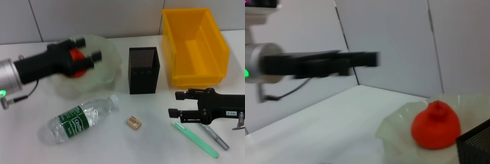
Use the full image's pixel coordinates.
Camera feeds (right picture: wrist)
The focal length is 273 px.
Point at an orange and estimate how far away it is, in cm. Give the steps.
Pixel: (436, 126)
Endpoints: (418, 145), (454, 111)
Span in pixels = sqrt((454 - 418)^2 + (145 - 111)^2) = 50 px
True span ≈ 8.6 cm
Distance = focal length * true span / span in pixels = 273 * 8.6 / 50 = 47.0 cm
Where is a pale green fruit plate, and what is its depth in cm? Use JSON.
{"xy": [393, 131], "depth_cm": 52.1}
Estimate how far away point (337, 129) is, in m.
0.685
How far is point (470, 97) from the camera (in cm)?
51.0
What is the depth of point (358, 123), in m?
0.684
